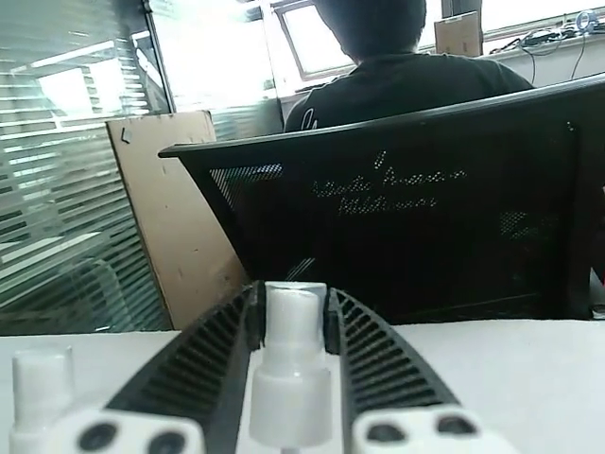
Measured from the camera, the black chair near x=397, y=218 is 50.0 centimetres away.
Measured from the camera, the spot at pixel x=575, y=284 is 50.7 centimetres away.
Measured from the camera, the spot at pixel x=94, y=181 is 104.0 centimetres away.
Measured from the camera, the spot at pixel x=263, y=230 is 55.7 centimetres away.
Measured from the camera, the spot at pixel x=123, y=217 is 112.1 centimetres away.
Measured from the camera, the spot at pixel x=522, y=62 is 192.4 centimetres away.
The 3D distance between the spot at pixel x=263, y=230 and the black chair near x=397, y=218 comes to 17.4 centimetres.
